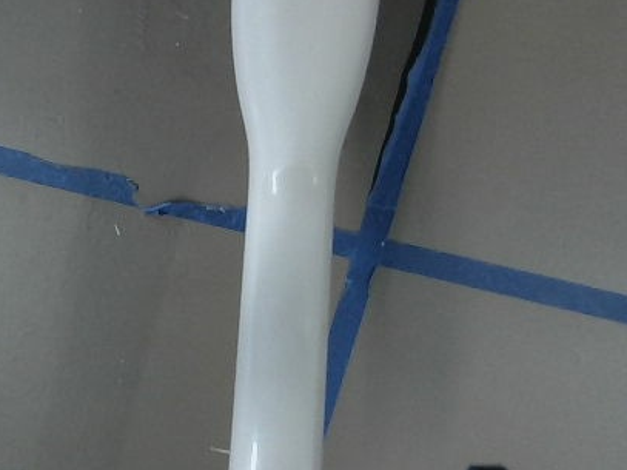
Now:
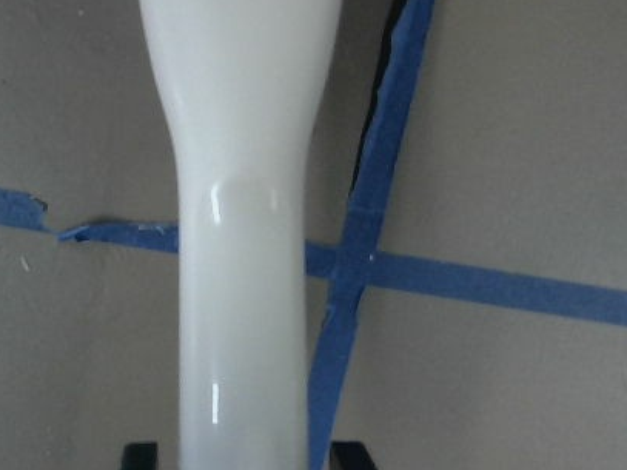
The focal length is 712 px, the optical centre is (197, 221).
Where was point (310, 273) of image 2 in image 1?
[335, 252]
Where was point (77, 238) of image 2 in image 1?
[159, 212]
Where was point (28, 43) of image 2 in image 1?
[136, 64]
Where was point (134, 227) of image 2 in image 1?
[203, 207]
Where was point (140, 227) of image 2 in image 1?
[207, 207]
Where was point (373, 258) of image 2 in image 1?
[384, 244]
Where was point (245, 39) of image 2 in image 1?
[303, 74]
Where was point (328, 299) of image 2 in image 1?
[347, 274]
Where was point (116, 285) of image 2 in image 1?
[185, 251]
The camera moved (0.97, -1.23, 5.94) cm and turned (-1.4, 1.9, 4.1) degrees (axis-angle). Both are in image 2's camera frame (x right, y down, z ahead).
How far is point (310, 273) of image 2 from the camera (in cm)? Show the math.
In image 1: (335, 252)
Lens distortion: small
Without the rotation = (335, 252) rotated by (1.4, -1.9, -4.1) degrees = (312, 225)
Shift in y = 225 − 273 = -48 px
Pixels from centre = 225 − 221 = 4 px
Depth = (focal length × move down − pixels from centre × move ahead) ÷ shift = (712 × (-1.23) − 4 × 5.94) ÷ (-48) = (-875.76 − 23.76) ÷ (-48) = -899.52 ÷ (-48) = 18.7 cm
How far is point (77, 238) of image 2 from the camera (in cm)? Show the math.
In image 1: (159, 212)
Lens distortion: small
Without the rotation = (159, 212) rotated by (1.4, -1.9, -4.1) degrees = (134, 198)
Shift in x = 134 − 77 = 57 px
Pixels from centre = 134 − 197 = -63 px
Depth = (focal length × move right − pixels from centre × move ahead) ÷ shift = (712 × 0.97 − (-63) × 5.94) ÷ 57 = (690.64 − (-374.22)) ÷ 57 = 1064.86 ÷ 57 = 18.7 cm
